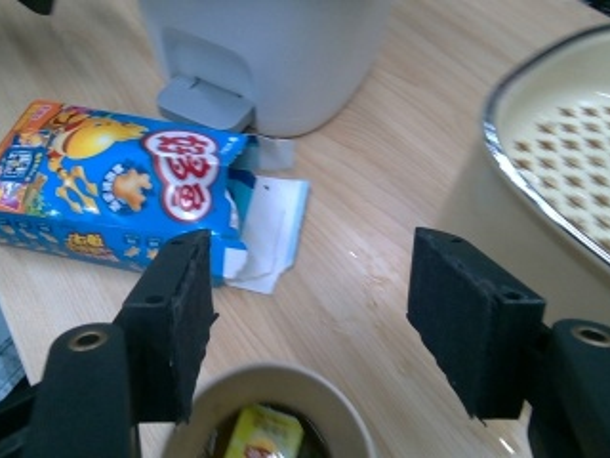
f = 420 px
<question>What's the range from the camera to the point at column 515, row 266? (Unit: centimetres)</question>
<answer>The camera is 16.7 cm from the point at column 515, row 266.</answer>
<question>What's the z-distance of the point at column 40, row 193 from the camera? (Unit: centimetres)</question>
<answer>22.1 cm, roughly.</answer>
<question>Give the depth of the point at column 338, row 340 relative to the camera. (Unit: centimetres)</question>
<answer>The camera is 24.2 cm from the point at column 338, row 340.</answer>
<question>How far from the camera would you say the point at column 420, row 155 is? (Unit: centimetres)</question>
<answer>It's 32.4 cm away.</answer>
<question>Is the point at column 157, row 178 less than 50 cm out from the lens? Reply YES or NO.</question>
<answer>YES</answer>
